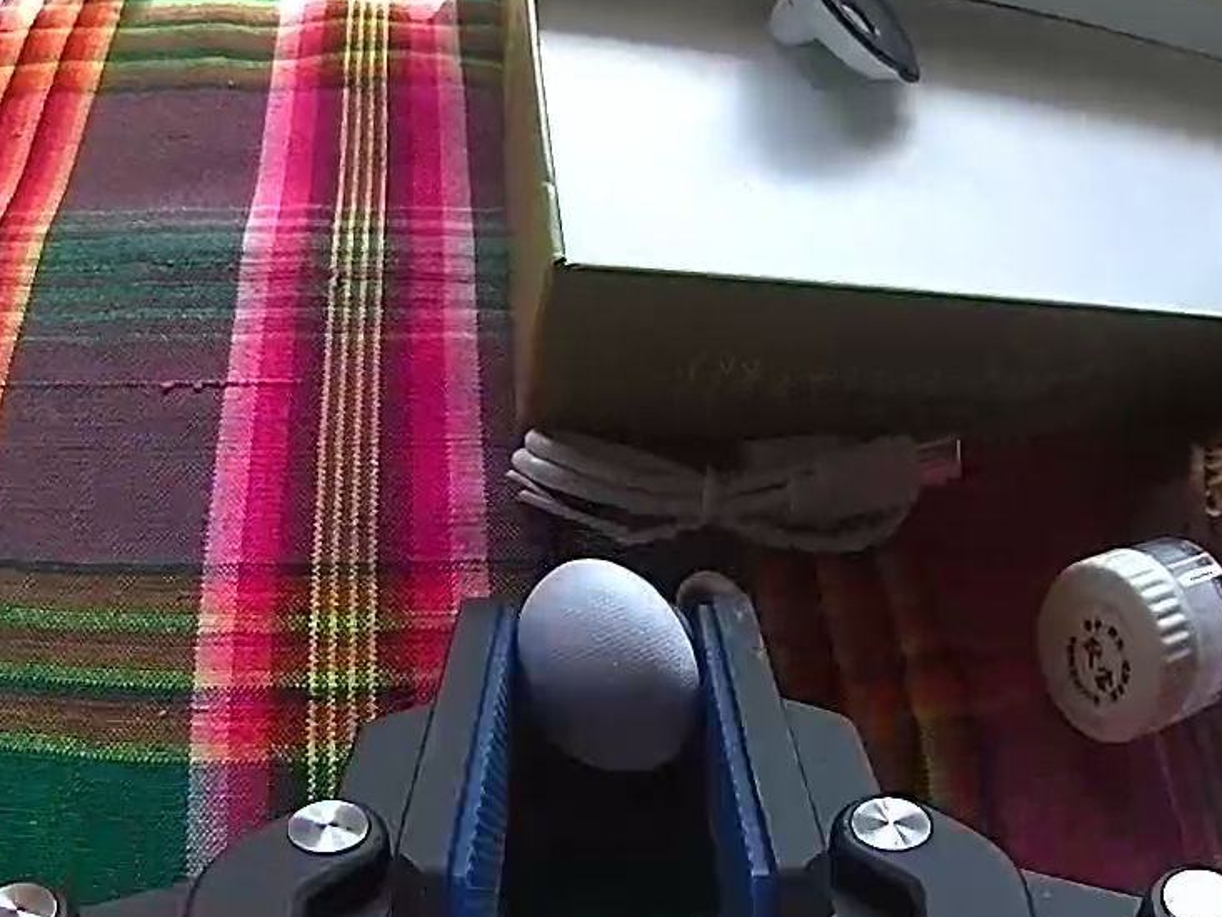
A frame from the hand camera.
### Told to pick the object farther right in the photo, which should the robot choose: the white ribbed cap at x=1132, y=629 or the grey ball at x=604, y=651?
the white ribbed cap

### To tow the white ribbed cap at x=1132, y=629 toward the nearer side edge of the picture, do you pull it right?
yes

